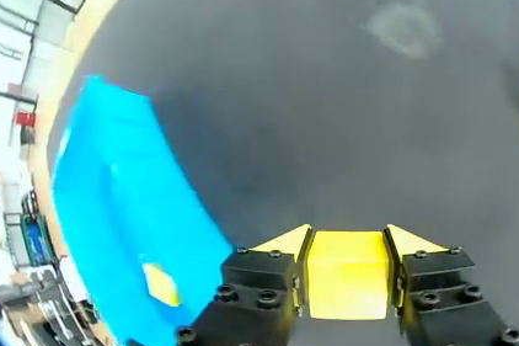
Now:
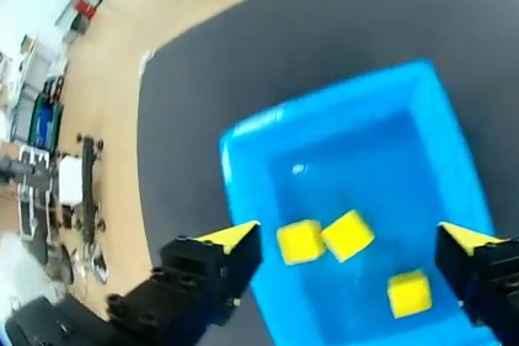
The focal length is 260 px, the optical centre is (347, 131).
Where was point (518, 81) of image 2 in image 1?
[243, 8]
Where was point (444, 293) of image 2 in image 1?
hidden
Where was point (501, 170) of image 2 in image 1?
[231, 123]
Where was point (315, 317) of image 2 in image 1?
[163, 317]
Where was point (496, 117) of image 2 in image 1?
[216, 65]
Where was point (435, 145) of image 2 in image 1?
[139, 133]
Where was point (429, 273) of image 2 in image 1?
hidden
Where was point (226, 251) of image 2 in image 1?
on the gripper
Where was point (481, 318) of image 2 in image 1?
on the gripper
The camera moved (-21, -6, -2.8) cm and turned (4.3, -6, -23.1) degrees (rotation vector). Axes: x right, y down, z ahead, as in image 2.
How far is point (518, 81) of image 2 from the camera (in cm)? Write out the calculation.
Same point in image 1: (243, 8)
Lens distortion: too large to triangulate
Estimated depth ≈ 23.5 cm
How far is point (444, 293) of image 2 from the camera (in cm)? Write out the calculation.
Same point in image 1: hidden, so can't triangulate
Estimated depth ≈ 19.6 cm
